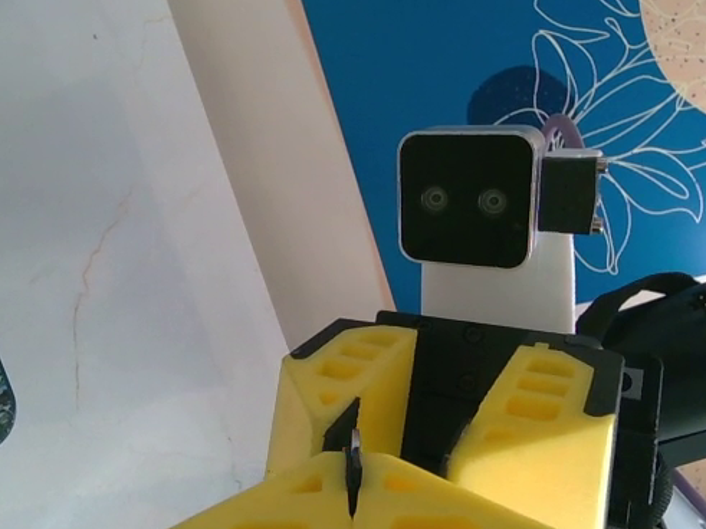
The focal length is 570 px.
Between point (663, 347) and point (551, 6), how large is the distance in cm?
46.0

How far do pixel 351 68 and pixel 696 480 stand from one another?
1.997 feet

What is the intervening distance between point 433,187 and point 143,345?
30.0cm

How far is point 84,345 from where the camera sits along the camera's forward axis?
35.2 centimetres

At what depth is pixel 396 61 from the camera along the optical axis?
60.9cm

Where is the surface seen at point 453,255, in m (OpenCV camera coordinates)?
(0.032, -0.003, 0.183)

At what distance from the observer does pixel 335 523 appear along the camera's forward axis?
0.068 meters

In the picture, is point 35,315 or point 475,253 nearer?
point 475,253

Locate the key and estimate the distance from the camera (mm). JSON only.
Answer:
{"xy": [354, 465], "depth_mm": 84}

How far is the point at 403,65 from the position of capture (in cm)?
60.9

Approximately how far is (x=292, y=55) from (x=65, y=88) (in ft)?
0.939

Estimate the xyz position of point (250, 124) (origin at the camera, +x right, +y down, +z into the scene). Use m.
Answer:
(-0.117, -0.161, 0.651)

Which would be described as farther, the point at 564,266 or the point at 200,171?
the point at 200,171

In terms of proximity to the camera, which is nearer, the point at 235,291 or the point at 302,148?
the point at 235,291

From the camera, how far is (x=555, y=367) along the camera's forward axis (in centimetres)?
14.3

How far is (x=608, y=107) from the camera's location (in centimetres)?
58.2

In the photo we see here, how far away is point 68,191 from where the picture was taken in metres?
0.374

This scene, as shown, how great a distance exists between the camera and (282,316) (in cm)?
70.1
